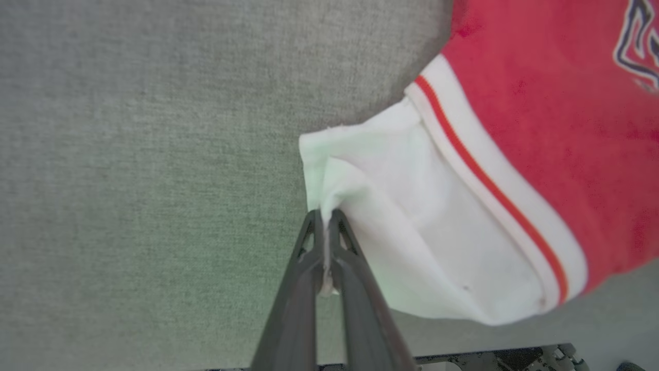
### Say which is nearer to the lens: the point at 132,154 or the point at 107,353.
[A] the point at 132,154
[B] the point at 107,353
A

### Can you tell how far the point at 385,71 is from the camera?
[A] 13.1 in
[B] 7.1 in
[C] 2.1 in
[D] 3.9 in
D

### From the camera's point of view, is the point at 116,313 or the point at 136,82 farther away?
[A] the point at 136,82
[B] the point at 116,313
B

### Estimate the distance from the camera to the point at 71,127.
[A] 0.7 in
[B] 1.6 in
[C] 3.4 in
[D] 0.3 in
C

### How far is the point at 110,291 from where the picture was taken?
[A] 4.1 in
[B] 7.7 in
[C] 2.1 in
[D] 14.7 in
A

### I'd like to know the distance between the point at 132,154 and the point at 116,313.
[A] 6.1 in
[B] 2.9 in
B

